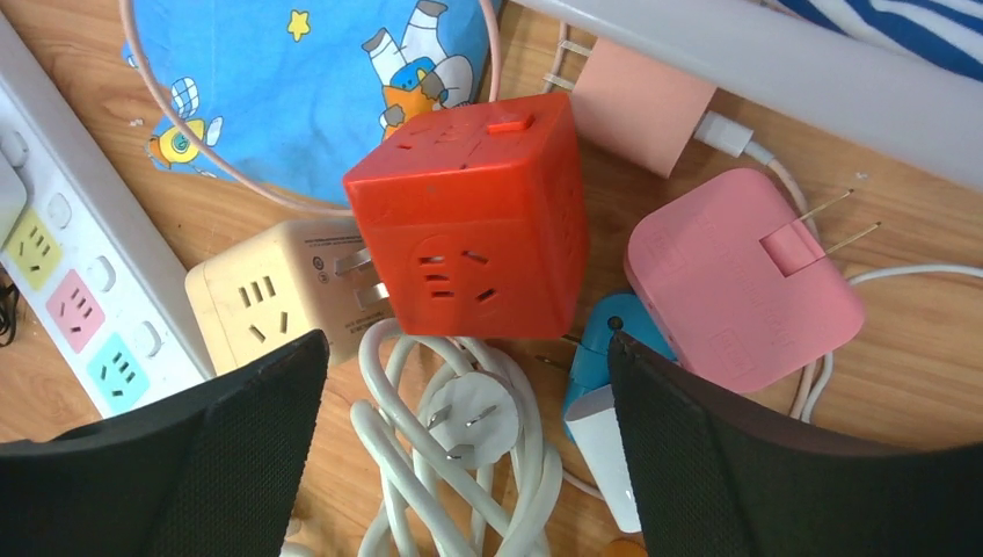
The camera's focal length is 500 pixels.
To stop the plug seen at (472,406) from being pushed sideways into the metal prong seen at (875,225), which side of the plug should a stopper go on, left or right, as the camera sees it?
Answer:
Right.
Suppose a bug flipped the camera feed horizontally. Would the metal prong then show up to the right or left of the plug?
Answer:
Left.
